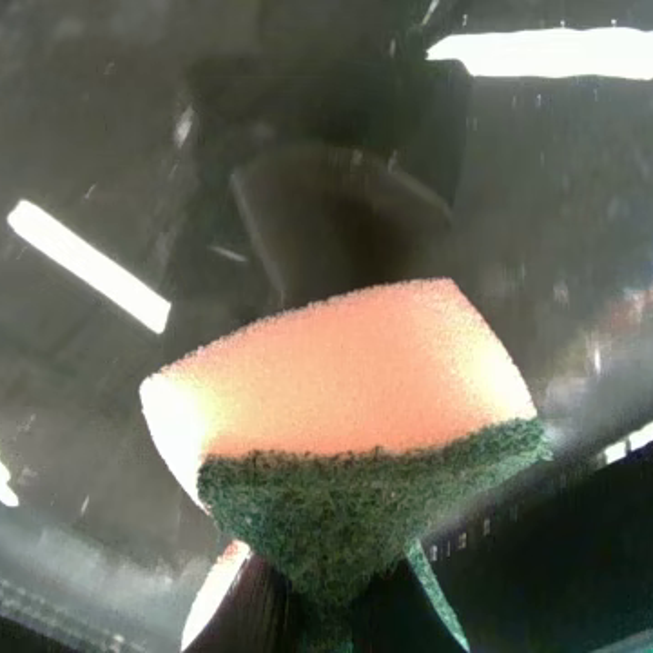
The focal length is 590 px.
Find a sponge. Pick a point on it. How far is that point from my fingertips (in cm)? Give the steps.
Where the fingertips would meet: at (316, 536), depth ≈ 9.5 cm
Sponge: at (343, 418), depth ≈ 7.0 cm
Ahead = object depth - fingertip depth = 7.0 - 9.5 = -2.5 cm
Right of the fingertips ≈ 0.3 cm
Down from the fingertips ≈ -2.3 cm
Distance = √(ahead² + right² + down²) = √((-2.5)² + 0.3² + (-2.3)²) = 3.4 cm
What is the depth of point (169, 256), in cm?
11.7
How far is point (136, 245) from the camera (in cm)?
11.5
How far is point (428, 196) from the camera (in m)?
0.108
